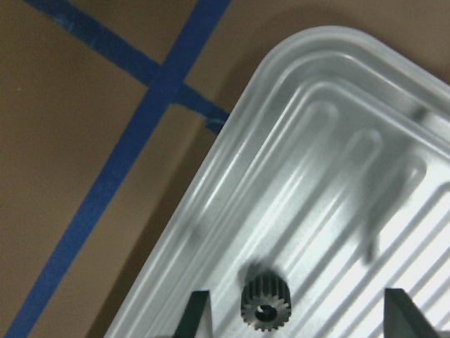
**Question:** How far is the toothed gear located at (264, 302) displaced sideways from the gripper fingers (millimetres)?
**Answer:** Left by 13 millimetres.

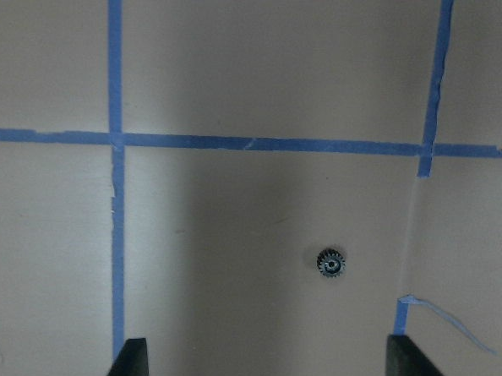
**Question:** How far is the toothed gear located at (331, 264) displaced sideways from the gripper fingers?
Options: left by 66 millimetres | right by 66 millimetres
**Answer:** right by 66 millimetres

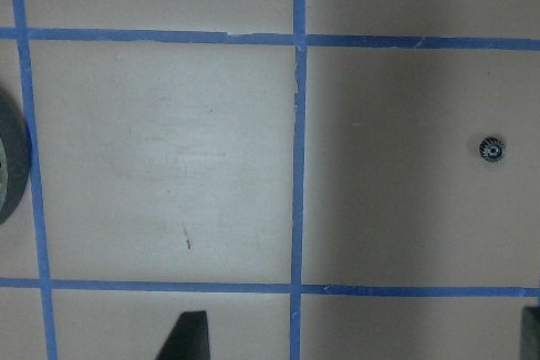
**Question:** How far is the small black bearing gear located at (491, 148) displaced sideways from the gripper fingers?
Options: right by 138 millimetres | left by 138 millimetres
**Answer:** right by 138 millimetres

